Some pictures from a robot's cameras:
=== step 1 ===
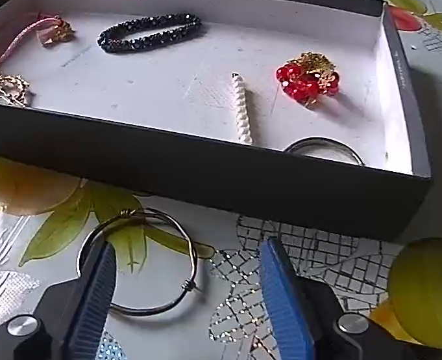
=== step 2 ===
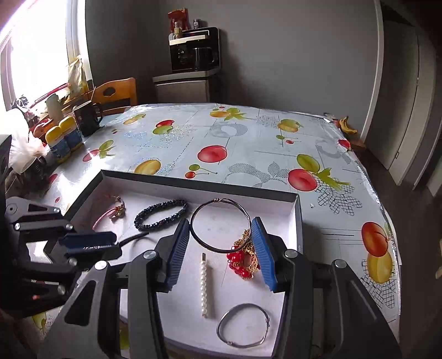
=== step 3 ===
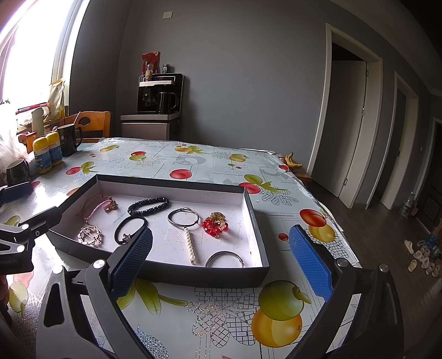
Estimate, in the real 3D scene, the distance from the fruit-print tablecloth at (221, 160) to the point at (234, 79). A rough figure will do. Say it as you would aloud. One hundred five centimetres
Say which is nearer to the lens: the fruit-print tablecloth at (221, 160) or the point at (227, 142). The fruit-print tablecloth at (221, 160)
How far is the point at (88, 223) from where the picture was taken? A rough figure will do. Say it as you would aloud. Twenty centimetres
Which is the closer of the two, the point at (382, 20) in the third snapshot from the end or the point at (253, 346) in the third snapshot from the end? The point at (253, 346) in the third snapshot from the end
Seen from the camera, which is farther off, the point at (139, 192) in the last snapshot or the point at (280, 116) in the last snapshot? The point at (280, 116) in the last snapshot
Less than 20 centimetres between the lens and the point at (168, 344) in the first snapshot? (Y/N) Y
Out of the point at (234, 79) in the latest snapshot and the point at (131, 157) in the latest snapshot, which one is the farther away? The point at (234, 79) in the latest snapshot
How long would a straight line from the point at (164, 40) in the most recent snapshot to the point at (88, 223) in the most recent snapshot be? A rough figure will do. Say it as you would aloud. One hundred fifty-seven centimetres
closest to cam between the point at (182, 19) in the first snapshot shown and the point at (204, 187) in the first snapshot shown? The point at (204, 187) in the first snapshot shown
